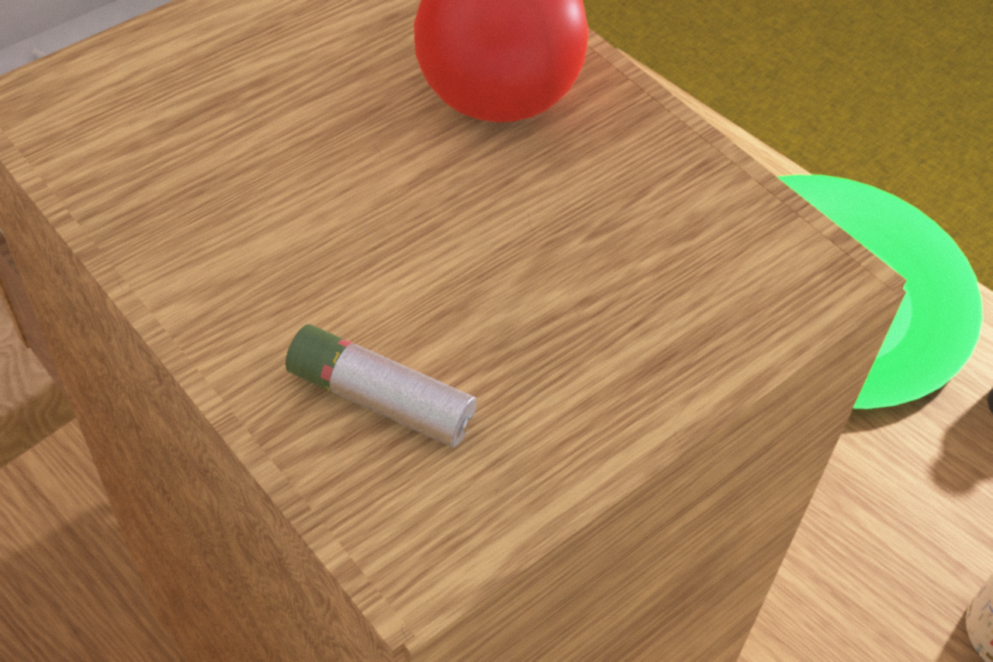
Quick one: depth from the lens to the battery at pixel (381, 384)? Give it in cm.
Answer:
43.1
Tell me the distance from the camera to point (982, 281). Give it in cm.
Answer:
200.7
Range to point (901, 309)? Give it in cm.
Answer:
110.8
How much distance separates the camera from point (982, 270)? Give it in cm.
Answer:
202.1
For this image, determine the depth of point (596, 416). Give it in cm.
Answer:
44.7
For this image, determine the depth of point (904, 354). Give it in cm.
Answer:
107.5
